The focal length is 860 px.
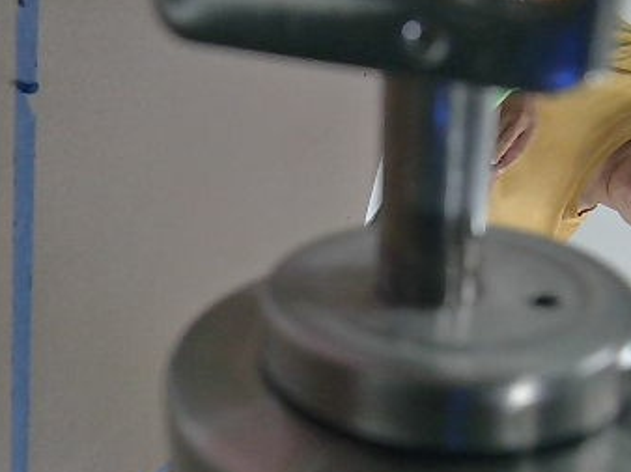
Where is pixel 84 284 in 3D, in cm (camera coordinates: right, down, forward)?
(-9.7, 2.1, 36.3)

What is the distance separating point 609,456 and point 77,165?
0.231 m

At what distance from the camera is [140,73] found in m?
0.346

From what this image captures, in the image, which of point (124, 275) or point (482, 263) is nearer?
point (482, 263)

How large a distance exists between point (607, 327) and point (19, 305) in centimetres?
22.8

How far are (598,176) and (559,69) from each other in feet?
5.157

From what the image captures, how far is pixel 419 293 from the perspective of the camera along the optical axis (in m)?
0.177

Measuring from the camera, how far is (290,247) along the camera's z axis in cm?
57.3

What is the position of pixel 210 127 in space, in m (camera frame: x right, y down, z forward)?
(-0.050, -0.051, 0.414)

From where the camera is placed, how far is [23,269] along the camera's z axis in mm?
321

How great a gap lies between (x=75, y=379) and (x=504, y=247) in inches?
9.49

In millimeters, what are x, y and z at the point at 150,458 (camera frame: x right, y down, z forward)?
(-96, 129, 492)

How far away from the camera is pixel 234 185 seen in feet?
1.516

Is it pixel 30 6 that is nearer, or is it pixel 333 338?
pixel 333 338

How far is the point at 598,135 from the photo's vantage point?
5.259 feet

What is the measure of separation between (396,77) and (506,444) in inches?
2.78

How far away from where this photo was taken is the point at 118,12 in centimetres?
32.1

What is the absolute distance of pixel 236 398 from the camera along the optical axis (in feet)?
0.589

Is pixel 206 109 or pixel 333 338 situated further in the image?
pixel 206 109

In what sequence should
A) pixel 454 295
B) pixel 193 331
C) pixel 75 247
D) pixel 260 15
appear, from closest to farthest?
pixel 260 15, pixel 454 295, pixel 193 331, pixel 75 247

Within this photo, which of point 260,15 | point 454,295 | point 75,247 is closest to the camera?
point 260,15

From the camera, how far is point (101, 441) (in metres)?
0.428
